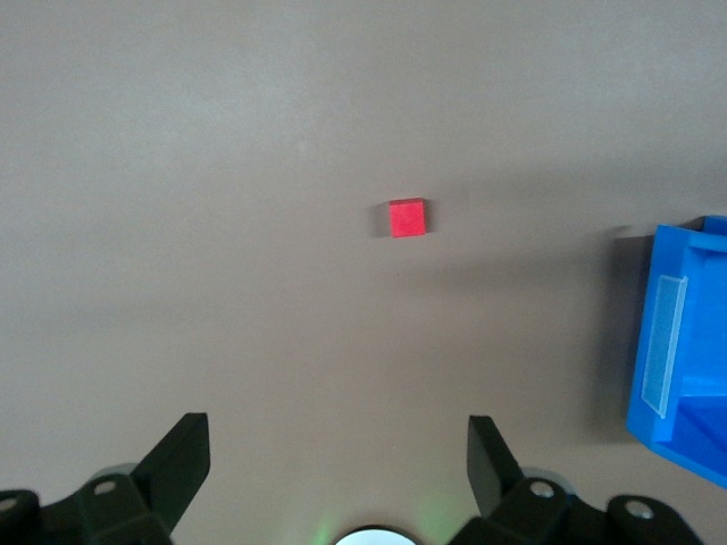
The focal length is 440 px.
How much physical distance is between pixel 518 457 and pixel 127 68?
65.0cm

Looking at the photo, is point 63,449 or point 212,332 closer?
point 212,332

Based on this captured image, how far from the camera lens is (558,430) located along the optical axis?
0.55m

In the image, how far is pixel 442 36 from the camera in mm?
438

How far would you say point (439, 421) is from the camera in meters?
0.56

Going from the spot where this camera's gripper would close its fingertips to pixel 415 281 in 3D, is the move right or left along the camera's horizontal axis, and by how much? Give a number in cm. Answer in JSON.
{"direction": "right", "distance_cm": 6.6}

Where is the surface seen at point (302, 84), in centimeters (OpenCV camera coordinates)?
(-6.7, -20.1, 45.8)

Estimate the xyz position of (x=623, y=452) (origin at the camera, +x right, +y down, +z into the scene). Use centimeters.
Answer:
(32.5, 22.3, 55.4)

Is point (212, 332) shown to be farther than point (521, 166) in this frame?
Yes

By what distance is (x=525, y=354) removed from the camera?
53.0cm

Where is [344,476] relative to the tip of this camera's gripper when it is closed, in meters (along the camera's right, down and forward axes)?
(-0.020, 0.208, 0.432)

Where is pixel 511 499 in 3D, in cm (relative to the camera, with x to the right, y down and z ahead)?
(3.4, 5.2, 10.3)

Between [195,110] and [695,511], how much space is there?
78.5 centimetres

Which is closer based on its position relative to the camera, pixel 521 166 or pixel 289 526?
pixel 521 166

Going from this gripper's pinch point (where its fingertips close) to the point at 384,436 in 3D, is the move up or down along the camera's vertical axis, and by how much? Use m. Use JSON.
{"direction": "down", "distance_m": 0.146}

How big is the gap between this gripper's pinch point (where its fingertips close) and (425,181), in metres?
0.36

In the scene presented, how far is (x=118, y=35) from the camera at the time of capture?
0.46 meters

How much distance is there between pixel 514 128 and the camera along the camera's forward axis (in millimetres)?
458

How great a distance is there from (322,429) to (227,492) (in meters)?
0.17

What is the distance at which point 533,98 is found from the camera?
0.45 m

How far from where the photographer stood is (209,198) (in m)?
0.50

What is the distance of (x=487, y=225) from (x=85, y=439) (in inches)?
23.98

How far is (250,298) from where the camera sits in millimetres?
531

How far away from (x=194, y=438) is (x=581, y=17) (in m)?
0.49

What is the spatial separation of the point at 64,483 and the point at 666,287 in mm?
820

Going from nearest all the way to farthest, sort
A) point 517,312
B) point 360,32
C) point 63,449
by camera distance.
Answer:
point 360,32
point 517,312
point 63,449

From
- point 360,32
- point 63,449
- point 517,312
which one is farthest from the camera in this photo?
point 63,449
